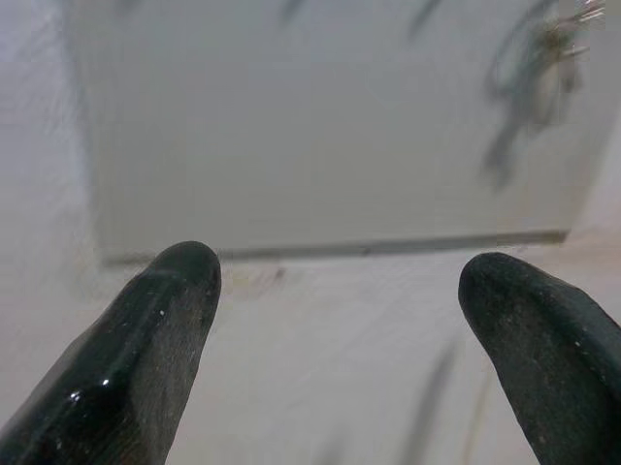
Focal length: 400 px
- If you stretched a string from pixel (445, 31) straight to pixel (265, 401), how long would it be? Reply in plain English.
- Just about 21.5 cm.
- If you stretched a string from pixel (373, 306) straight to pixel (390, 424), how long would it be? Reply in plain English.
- Just about 10.2 cm.
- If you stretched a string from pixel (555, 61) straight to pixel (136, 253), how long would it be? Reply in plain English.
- Just about 22.4 cm.
